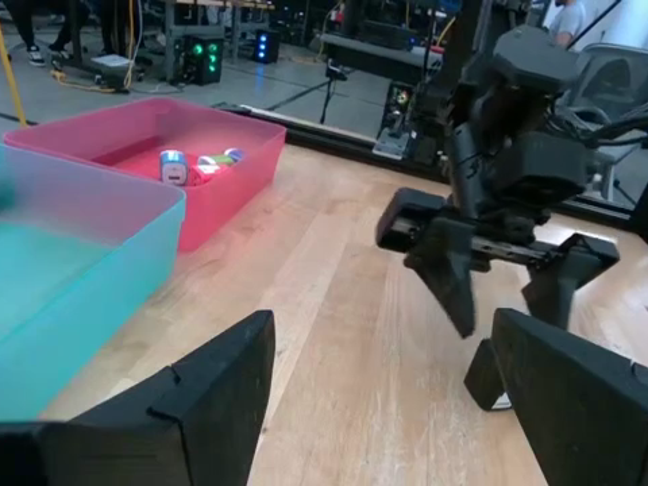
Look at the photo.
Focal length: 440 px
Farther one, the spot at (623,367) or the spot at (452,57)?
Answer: spot at (452,57)
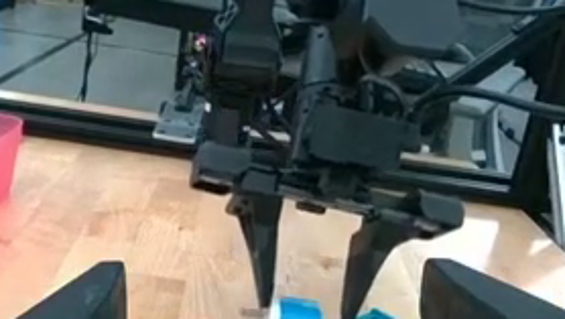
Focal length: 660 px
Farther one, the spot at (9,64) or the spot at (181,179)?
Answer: spot at (9,64)
